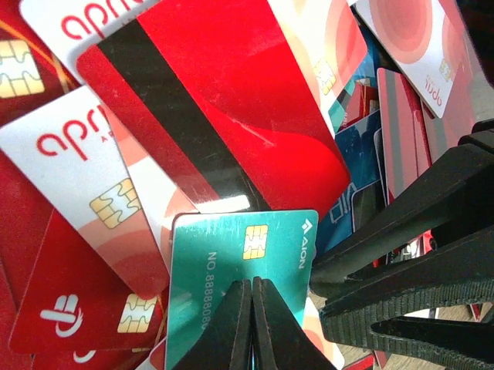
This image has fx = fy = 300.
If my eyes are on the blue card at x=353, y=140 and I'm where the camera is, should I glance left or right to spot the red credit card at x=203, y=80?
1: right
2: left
2: left
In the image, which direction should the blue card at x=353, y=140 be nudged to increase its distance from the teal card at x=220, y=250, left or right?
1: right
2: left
1: right
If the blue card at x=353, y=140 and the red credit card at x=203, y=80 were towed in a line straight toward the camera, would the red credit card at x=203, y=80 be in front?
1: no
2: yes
2: yes
